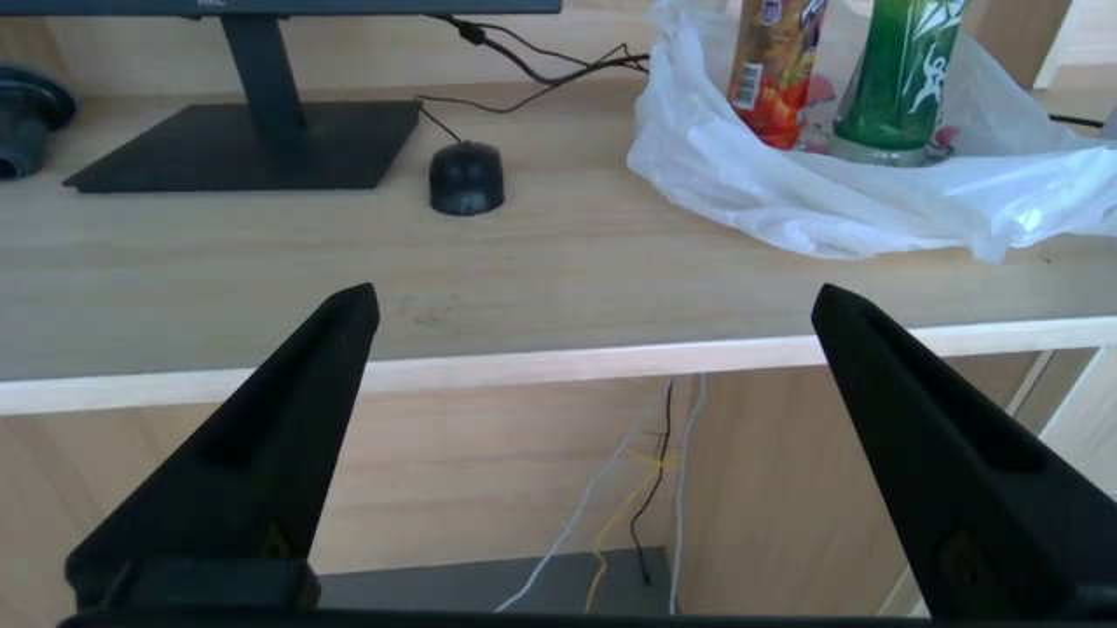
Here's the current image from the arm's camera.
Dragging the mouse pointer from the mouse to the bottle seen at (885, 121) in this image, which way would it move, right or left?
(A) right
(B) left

(A)

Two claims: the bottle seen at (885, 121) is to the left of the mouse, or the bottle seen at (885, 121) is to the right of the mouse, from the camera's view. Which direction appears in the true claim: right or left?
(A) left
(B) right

(B)

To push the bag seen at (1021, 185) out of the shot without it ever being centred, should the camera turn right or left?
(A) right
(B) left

(B)

